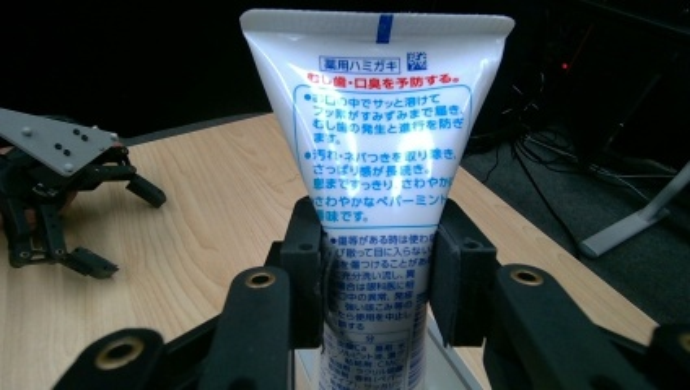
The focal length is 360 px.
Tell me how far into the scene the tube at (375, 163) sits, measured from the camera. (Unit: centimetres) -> 7.8 cm.
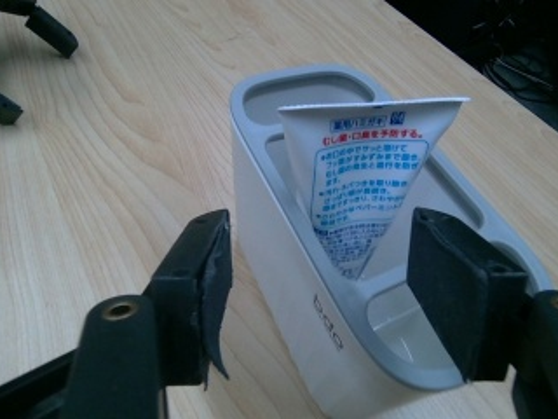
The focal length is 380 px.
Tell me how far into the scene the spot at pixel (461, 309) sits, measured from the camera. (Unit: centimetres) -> 7.5 cm.
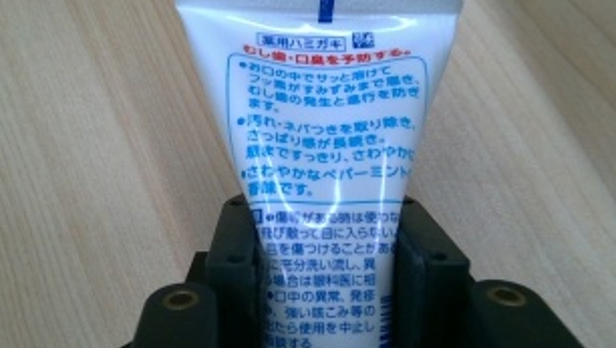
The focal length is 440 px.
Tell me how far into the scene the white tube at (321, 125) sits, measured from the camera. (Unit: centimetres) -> 8.0 cm.
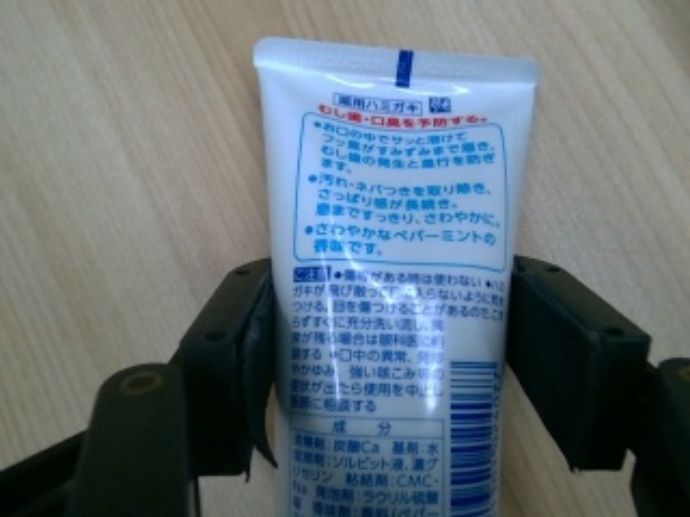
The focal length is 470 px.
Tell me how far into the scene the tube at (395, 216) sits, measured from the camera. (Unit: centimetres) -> 8.0 cm.
